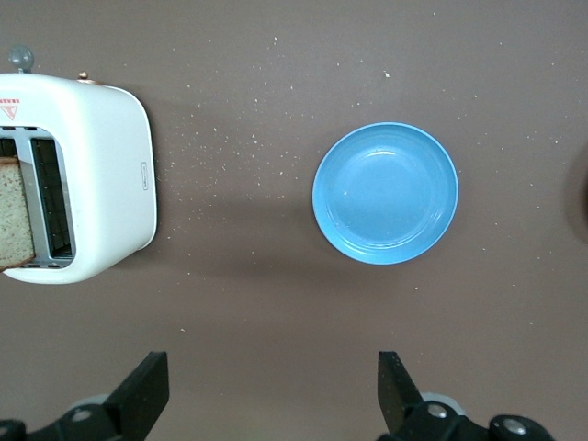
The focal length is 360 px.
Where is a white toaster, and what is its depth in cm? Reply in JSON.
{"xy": [101, 175], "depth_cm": 37.9}
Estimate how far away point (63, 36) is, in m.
0.479
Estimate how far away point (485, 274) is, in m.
0.535
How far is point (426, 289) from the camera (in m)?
0.546
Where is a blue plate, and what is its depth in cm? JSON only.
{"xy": [386, 192], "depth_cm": 50.4}
